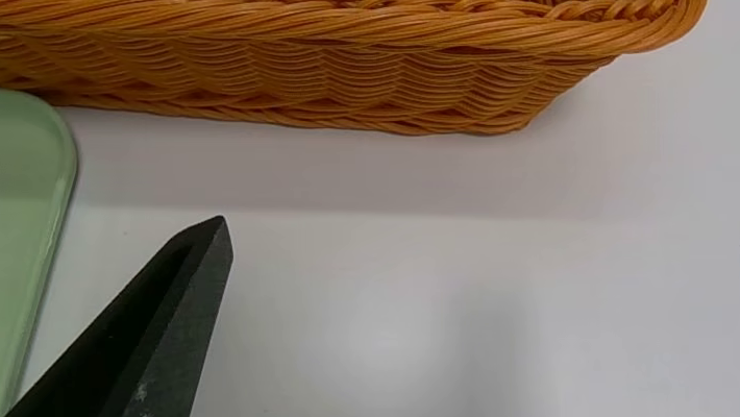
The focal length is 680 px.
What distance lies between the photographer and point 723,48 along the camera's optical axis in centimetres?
33.7

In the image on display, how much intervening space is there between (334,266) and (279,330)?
0.033 m

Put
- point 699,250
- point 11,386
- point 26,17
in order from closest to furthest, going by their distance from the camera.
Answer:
point 26,17 → point 11,386 → point 699,250

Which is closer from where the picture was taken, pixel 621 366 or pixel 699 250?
pixel 621 366

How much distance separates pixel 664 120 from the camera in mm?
310

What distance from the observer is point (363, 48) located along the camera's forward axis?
22.0 cm

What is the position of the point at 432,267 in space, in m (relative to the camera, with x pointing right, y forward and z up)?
(0.024, 0.261, -0.023)

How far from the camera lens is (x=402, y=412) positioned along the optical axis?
0.743 feet

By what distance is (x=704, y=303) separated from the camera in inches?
10.01

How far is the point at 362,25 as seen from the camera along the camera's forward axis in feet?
0.658

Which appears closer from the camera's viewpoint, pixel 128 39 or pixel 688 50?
pixel 128 39

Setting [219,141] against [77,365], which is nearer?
[77,365]

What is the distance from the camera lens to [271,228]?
27.0 cm

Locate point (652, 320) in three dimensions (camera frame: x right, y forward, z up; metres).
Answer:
(0.109, 0.249, -0.043)

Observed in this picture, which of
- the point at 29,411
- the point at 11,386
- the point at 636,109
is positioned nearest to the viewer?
the point at 29,411

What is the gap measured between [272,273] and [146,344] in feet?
0.552

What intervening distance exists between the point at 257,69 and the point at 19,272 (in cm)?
11.3

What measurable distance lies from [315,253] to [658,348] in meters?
0.135

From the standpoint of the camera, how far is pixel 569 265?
10.36 inches

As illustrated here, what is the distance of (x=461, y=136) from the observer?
0.987 ft

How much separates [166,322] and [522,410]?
0.542 ft

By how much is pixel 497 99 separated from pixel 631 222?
0.260 feet

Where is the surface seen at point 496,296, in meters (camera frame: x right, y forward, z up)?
(0.049, 0.254, -0.034)
